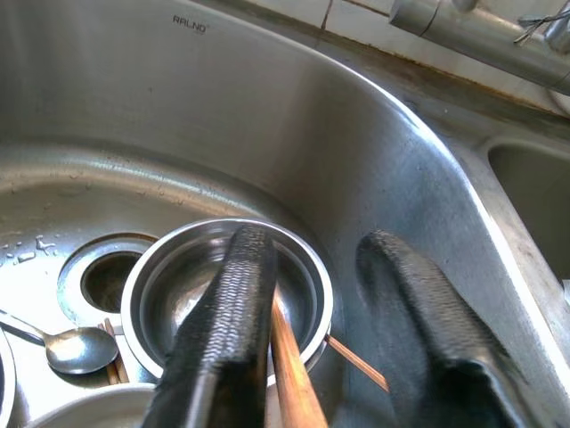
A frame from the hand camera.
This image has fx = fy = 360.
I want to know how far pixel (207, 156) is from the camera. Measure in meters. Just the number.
0.407
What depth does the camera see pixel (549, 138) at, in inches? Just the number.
13.7
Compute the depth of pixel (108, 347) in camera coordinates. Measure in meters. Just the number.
0.276
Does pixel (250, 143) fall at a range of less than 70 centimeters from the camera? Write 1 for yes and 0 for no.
1
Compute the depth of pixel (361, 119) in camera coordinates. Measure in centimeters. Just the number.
31.7
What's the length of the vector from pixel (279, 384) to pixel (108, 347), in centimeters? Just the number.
26.3
